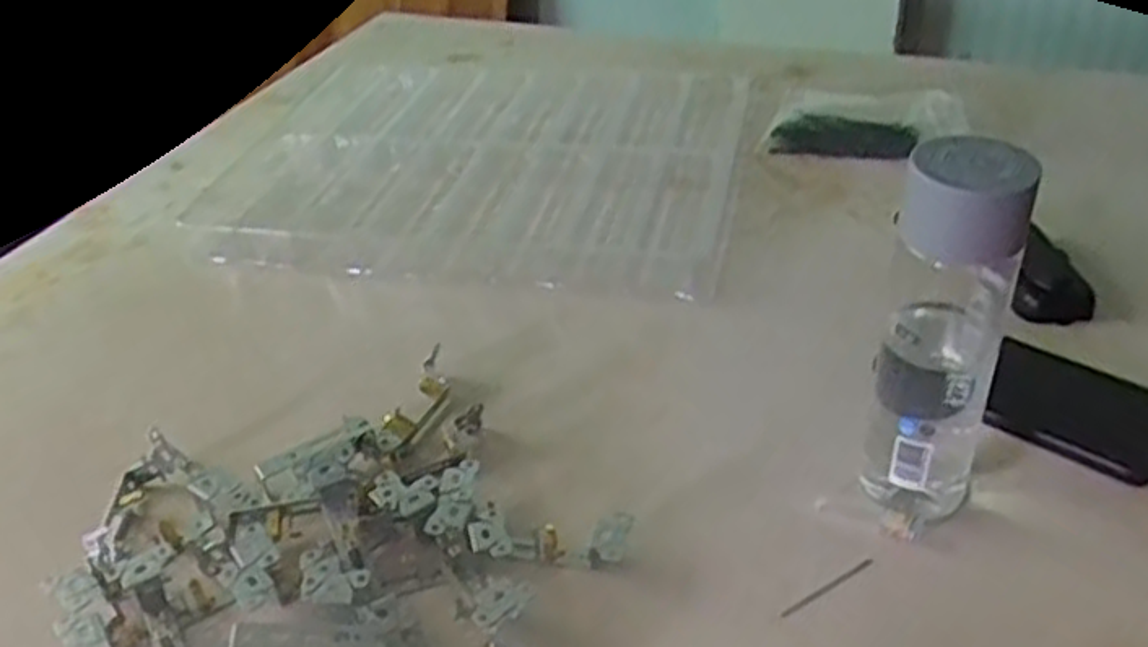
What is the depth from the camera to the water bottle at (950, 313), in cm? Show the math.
Edges: (983, 136), (904, 539)
Actual span across the line of sight: about 20.1 cm
Span in pixels = sqrt((983 - 904)^2 + (539 - 136)^2) = 411 px
Focal length: about 1000 px
Depth = focal length * actual span / span in pixels = 1000 * 20.1 / 411 = 48.9 cm
